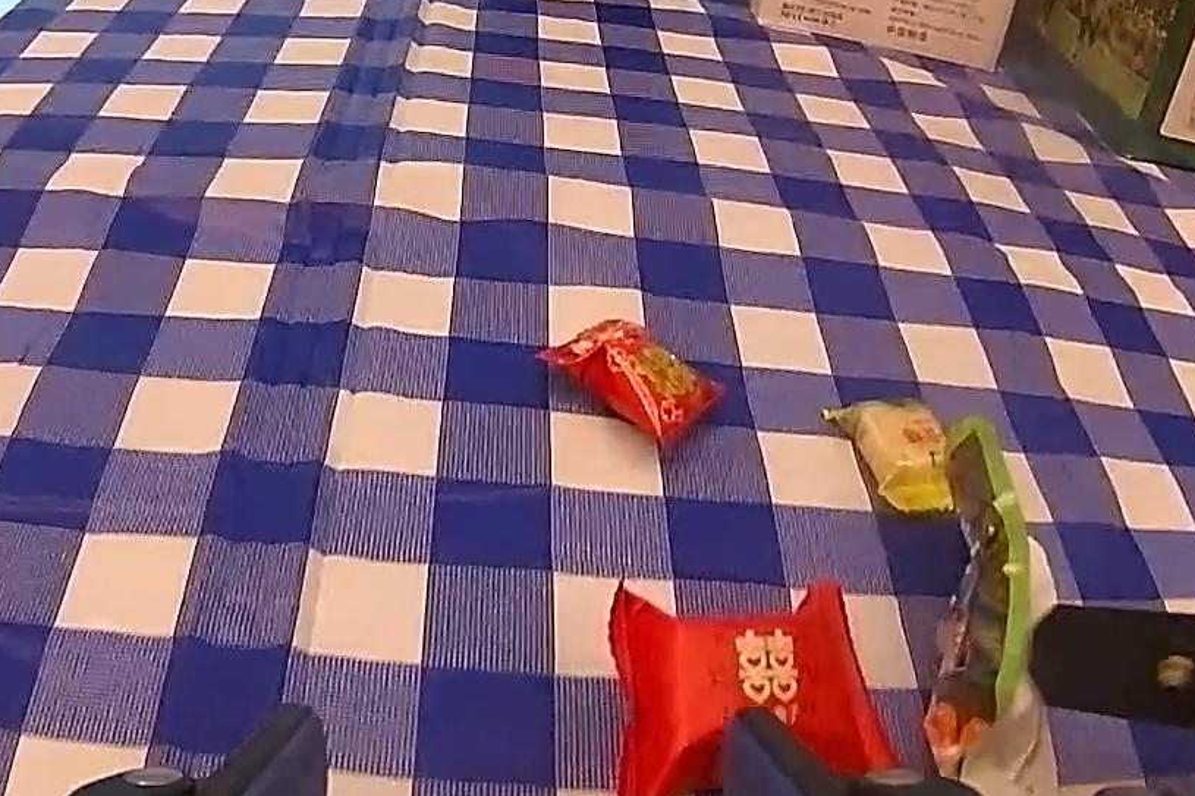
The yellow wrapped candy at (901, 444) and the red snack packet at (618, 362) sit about 7.9 cm from each other.
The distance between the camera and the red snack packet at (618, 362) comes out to 28.3 cm.
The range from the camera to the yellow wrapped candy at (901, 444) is 28.1 cm.
